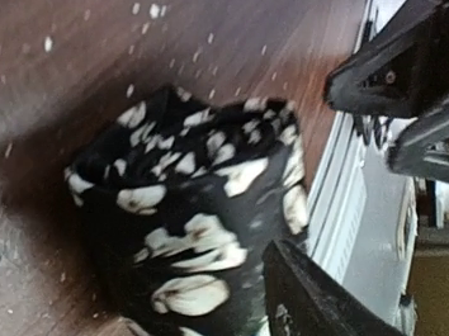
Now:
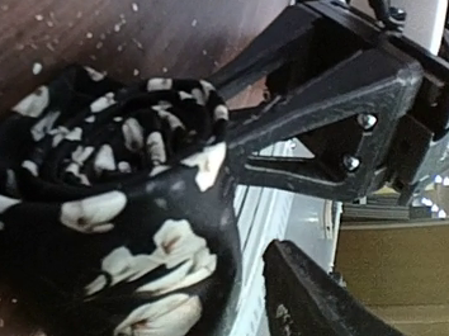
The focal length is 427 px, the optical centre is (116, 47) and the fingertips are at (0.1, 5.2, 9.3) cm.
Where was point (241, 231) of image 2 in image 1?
[310, 238]
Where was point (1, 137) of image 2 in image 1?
[103, 142]
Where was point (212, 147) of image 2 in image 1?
[251, 162]
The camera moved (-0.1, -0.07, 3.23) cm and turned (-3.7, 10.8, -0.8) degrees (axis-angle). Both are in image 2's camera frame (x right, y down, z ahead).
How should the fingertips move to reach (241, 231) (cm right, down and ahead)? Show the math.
Same point in image 1: (310, 238)
Lens distortion: too large to triangulate
Depth by eye ≈ 27.2 cm
Right of the camera ≈ 8.8 cm
Down from the camera ≈ 12.9 cm
Offset = (right, down, depth) - fingertips = (8.8, 12.9, 27.2) - (0.1, 5.2, 9.3) = (8.7, 7.7, 17.9) cm
If I closed now, would that point be between the fingertips? no
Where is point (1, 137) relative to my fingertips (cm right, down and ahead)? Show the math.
Same point in image 1: (103, 142)
Lens distortion: small
Corrected for the turn = (103, 142) rotated by (3.7, -10.8, 0.8) degrees = (20, 115)
Parallax in y = 115 - 137 = -22 px
Pixels from centre = 115 - 47 = 68 px
Depth = (focal length * move down - pixels from centre * move ahead) / parallax = (427 * (-0.07) - 68 * 3.23) / (-22) = (-29.89 - 219.64) / (-22) = -249.53 / (-22) = 11.3 cm
Right of the camera ≈ -3.2 cm
Down from the camera ≈ 2.5 cm
Offset = (right, down, depth) - fingertips = (-3.2, 2.5, 11.3) - (0.1, 5.2, 9.3) = (-3.3, -2.7, 2.0) cm
If I closed now, would that point be between the fingertips? no
